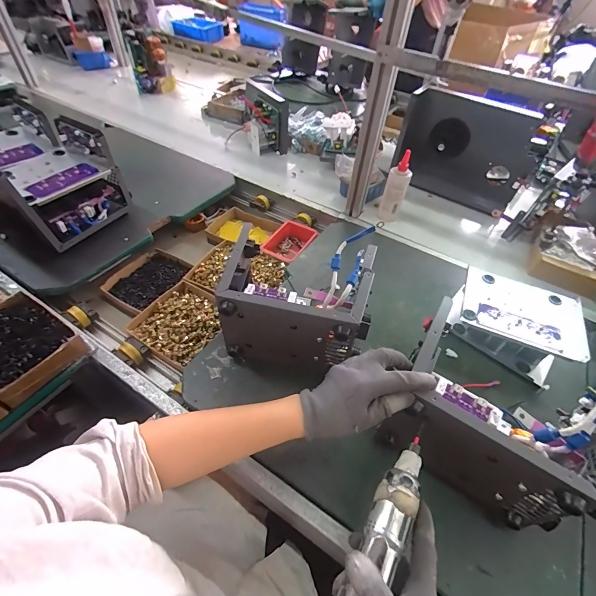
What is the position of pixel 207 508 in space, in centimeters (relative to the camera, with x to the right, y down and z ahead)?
(-14.5, 33.8, 52.0)

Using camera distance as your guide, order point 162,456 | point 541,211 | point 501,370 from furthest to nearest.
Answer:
point 541,211
point 501,370
point 162,456

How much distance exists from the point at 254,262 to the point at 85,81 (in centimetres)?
142.7

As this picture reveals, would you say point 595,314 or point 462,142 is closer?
point 595,314

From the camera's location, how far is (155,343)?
2.040ft

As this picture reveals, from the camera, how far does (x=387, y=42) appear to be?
1.967 feet

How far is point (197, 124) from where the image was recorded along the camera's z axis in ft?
4.025

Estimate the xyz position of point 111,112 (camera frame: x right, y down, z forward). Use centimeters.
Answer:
(-70.4, -70.1, 122.6)

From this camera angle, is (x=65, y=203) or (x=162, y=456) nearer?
(x=162, y=456)

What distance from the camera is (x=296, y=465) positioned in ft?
1.560

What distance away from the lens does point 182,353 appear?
2.010 feet

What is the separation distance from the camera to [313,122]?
3.587 feet

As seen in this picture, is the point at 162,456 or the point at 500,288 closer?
the point at 162,456

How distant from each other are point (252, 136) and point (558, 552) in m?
1.194

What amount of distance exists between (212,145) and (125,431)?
1.037m

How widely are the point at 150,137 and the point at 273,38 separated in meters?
1.442

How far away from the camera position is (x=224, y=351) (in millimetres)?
578

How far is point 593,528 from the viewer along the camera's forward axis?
41.9 centimetres

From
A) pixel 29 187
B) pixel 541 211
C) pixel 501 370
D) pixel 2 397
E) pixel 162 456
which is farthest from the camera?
pixel 541 211

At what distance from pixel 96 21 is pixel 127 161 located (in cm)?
167.4

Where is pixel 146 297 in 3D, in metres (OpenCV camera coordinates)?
(-0.334, -0.001, 0.717)

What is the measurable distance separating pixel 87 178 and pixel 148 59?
3.216 feet

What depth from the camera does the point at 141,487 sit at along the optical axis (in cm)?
33.4
